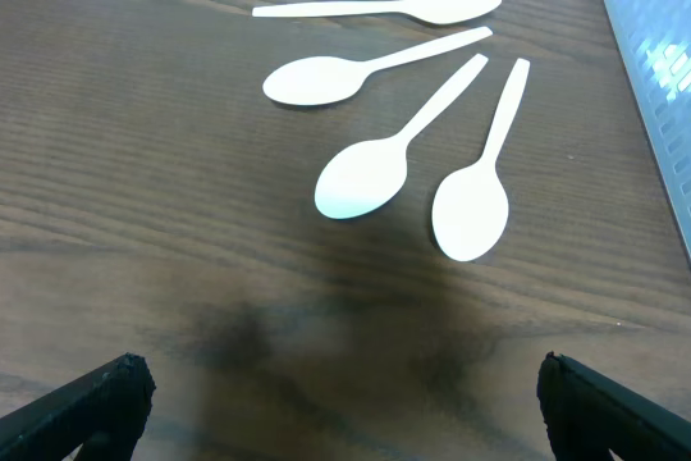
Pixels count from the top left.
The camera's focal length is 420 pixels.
- what's the in-plane offset to the white spoon near <316, 81> from the tool tip's line
(Unit: cm)
= left 1, up 4
- how far do the fingers have to go forward to get to the white spoon near <316, 81>
(Unit: cm) Number only.
= 19
